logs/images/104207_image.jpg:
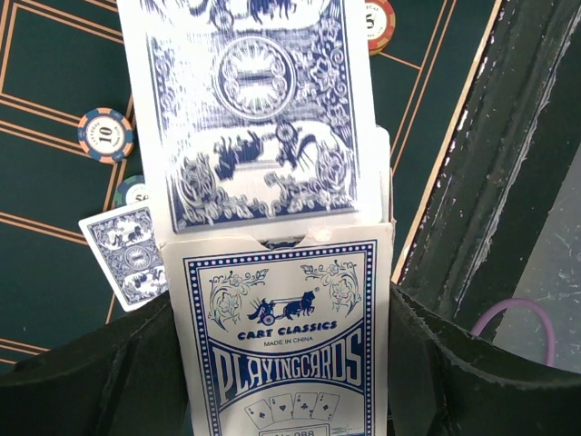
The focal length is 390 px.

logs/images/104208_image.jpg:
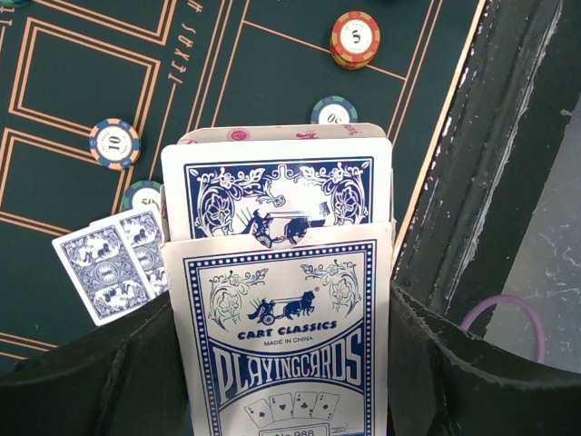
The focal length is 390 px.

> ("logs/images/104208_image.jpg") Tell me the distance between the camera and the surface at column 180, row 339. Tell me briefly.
About 11.2 centimeters from the camera.
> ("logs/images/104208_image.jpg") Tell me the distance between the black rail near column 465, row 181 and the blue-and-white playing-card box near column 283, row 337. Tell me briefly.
~30.1 centimeters
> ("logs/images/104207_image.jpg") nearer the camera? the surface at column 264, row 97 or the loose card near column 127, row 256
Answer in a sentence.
It looks like the surface at column 264, row 97 is nearer.
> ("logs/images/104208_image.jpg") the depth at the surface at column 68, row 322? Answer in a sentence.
It's about 36.5 centimeters away.
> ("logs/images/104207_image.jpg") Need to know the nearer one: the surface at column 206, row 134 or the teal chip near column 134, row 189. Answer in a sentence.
That would be the surface at column 206, row 134.
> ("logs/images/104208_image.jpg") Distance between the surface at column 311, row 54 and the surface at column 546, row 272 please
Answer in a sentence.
The distance is about 30.8 centimeters.
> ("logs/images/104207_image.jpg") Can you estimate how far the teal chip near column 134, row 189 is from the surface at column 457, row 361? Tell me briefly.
Looks like 29.4 centimeters.
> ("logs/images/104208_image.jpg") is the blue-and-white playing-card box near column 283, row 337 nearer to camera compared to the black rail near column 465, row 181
Yes.
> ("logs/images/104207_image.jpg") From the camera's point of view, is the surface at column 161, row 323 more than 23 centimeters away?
No.
